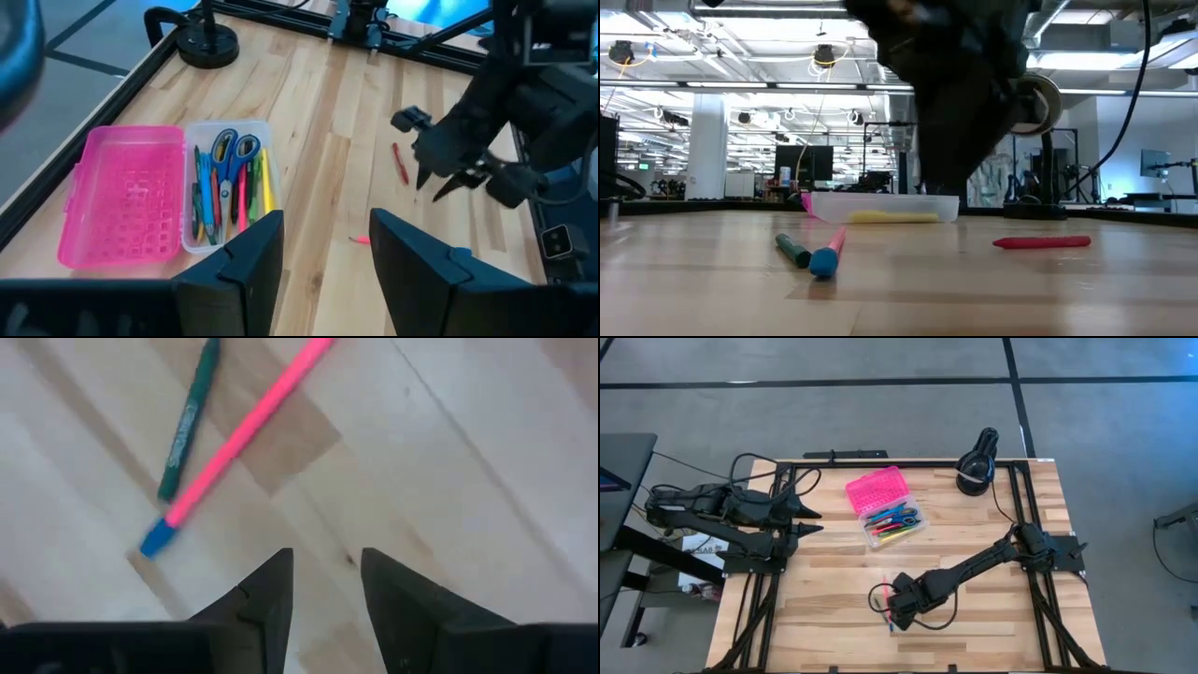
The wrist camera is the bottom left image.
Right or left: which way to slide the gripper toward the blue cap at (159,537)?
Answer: left
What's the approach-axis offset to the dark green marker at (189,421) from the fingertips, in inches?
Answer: 2.2
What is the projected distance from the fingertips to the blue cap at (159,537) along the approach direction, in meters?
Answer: 0.043
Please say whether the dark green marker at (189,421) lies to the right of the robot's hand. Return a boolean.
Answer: False
